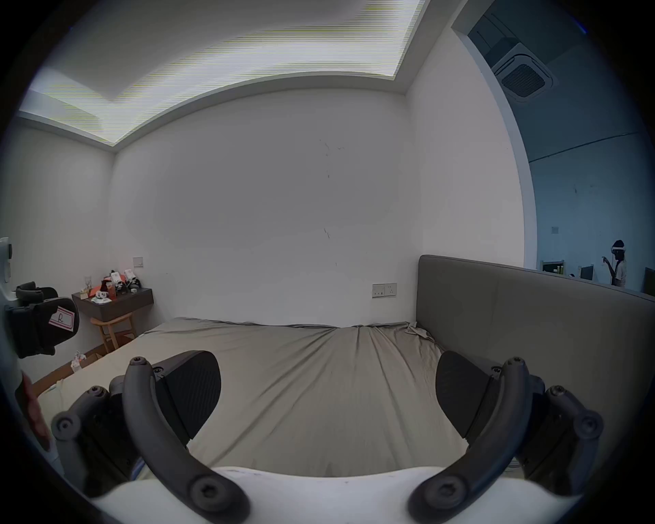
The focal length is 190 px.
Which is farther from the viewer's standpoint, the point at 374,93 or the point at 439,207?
the point at 374,93

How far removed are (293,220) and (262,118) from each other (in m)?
0.88

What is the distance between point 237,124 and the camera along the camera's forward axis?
1.17 m

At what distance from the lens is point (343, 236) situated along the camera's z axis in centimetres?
127.2

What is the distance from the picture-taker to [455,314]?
0.81 meters

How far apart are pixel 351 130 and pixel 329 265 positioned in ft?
3.29

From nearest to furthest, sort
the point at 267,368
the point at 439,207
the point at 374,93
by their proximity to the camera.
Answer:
the point at 267,368
the point at 439,207
the point at 374,93

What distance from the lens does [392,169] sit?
1227mm

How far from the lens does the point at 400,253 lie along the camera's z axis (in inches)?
50.70

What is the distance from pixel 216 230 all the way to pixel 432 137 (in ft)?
5.32

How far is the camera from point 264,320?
1325 millimetres

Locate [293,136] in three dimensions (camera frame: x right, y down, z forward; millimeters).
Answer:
(-241, -910, 1195)

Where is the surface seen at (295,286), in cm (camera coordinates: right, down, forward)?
(-21.6, 16.0, 130.2)

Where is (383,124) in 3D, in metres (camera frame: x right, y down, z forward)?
(0.424, -1.051, 1.190)

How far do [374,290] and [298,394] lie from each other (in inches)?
34.00

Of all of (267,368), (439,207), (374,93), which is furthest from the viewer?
(374,93)

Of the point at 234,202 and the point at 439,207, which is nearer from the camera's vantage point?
the point at 439,207

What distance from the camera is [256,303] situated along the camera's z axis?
131.1 cm

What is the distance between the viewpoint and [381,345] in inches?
40.50

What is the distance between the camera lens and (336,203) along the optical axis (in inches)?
49.21

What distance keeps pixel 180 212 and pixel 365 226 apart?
1431mm

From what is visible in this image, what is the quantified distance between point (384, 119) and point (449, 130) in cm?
58.9
